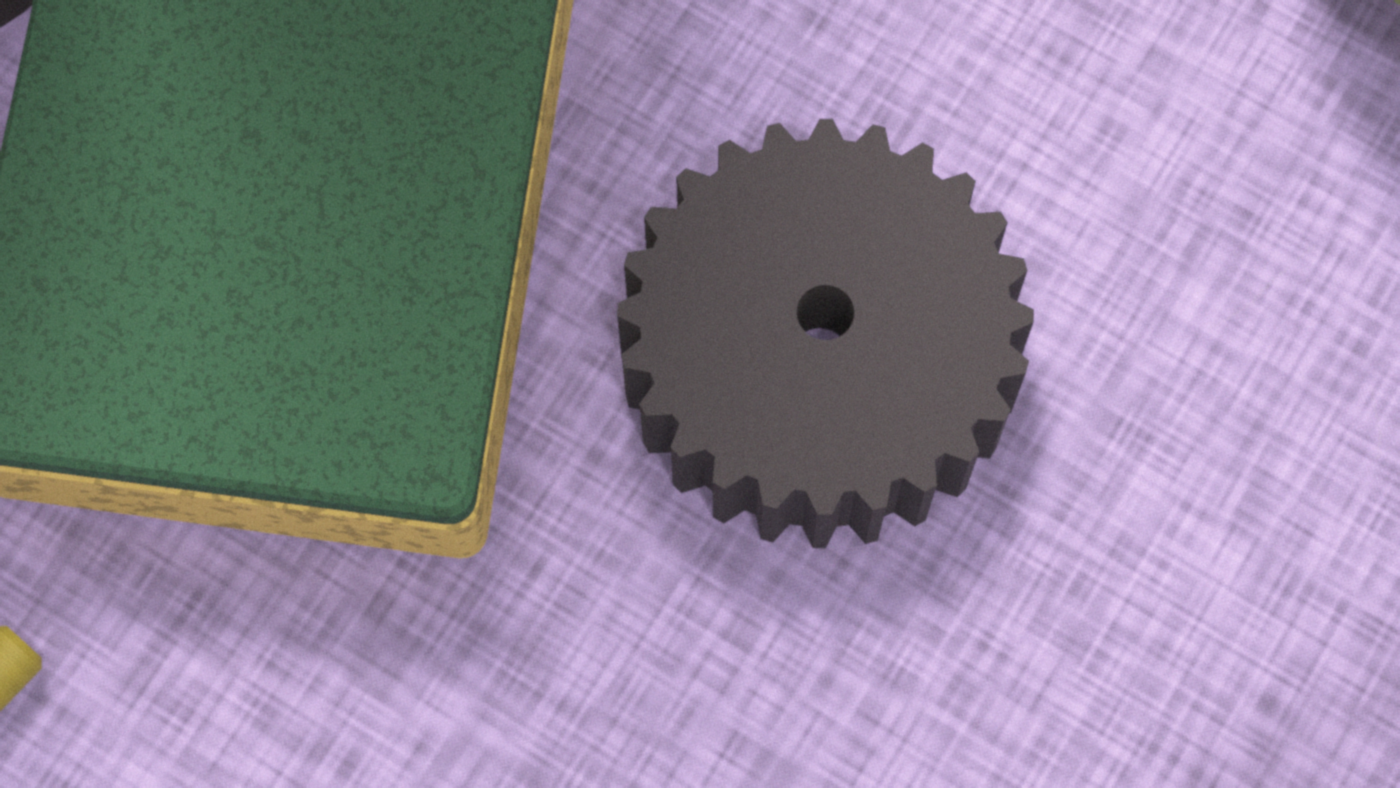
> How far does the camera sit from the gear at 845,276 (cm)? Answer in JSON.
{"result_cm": 37.1}
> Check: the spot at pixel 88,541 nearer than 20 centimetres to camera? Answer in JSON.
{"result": false}
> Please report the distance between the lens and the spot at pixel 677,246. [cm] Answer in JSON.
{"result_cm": 37.3}
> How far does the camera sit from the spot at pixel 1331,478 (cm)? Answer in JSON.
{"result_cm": 38.3}
